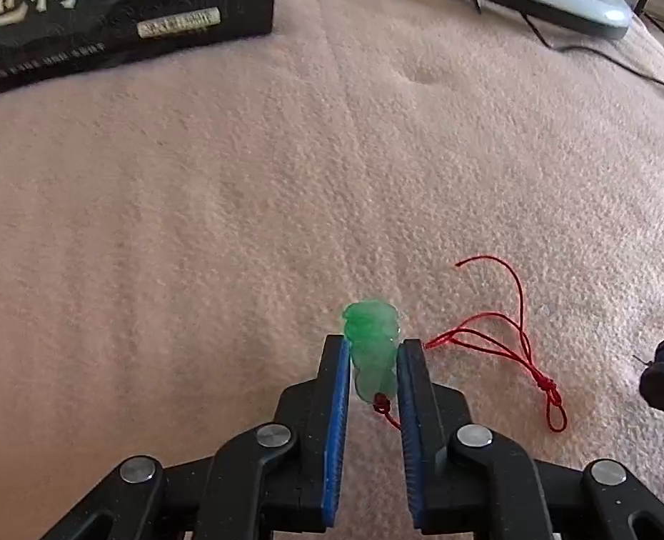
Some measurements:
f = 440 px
The spot at pixel [532, 250] is how far from the camera?
(A) 333 mm
(B) 168 mm
(B) 168 mm
depth from camera for the green jade pendant at [373, 339]
(A) 125 mm
(B) 217 mm
(A) 125 mm
depth from camera for the spot at pixel [585, 153]
(A) 211 mm
(B) 422 mm
(A) 211 mm
Checking: how far is the spot at pixel [158, 153] from my camera right now?
(A) 304 mm
(B) 103 mm
(C) 177 mm
(C) 177 mm
I'd like to know the distance between the green jade pendant at [373, 339] and the spot at pixel [585, 153].
(A) 342 mm
(B) 177 mm
(B) 177 mm
The spot at pixel [354, 181]: how much farther than the spot at pixel [375, 311]?
(A) 31 mm
(B) 49 mm
(B) 49 mm
I'd like to know the distance between the spot at pixel [25, 391] and the spot at pixel [158, 153].
(A) 206 mm
(B) 112 mm
(C) 61 mm
(B) 112 mm
Tell me how far into the scene the spot at pixel [25, 391] sits, measured from the camera.
(A) 300 mm
(B) 73 mm
(C) 117 mm
(D) 188 mm
(C) 117 mm
